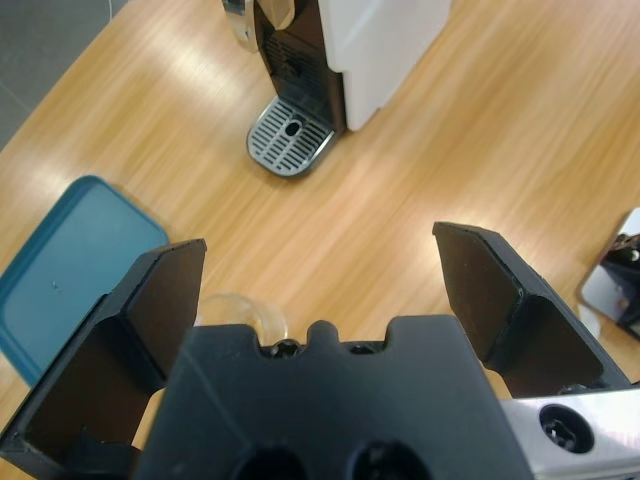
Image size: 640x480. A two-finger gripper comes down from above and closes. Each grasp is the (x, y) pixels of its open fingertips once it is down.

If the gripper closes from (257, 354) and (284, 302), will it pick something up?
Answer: No

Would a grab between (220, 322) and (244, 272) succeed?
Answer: No

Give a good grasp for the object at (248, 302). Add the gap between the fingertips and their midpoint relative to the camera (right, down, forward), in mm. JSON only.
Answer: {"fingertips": [[246, 330], [268, 288]], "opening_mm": 49, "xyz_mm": [-73, 54, 317]}

